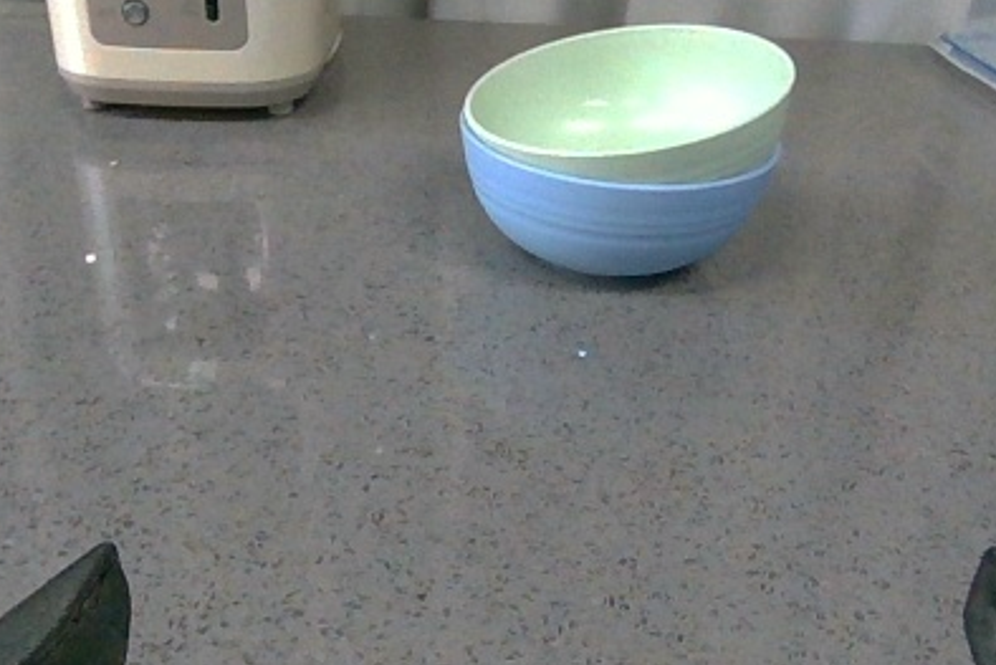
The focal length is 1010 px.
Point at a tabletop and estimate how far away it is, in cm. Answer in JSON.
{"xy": [398, 484], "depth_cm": 30.9}
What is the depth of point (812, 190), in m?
0.53
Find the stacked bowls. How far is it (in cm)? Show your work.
Position in the image: (628, 158)
Edge pixels: (463, 151), (779, 151)
Size in the image = 779 - 463 = 316 px
Physical size: about 12.6 cm
Distance from the camera = focal length * physical size / size in the image = 1010 * 12.6 / 316 = 40.3 cm
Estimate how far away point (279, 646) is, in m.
0.25
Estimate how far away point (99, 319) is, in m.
0.39
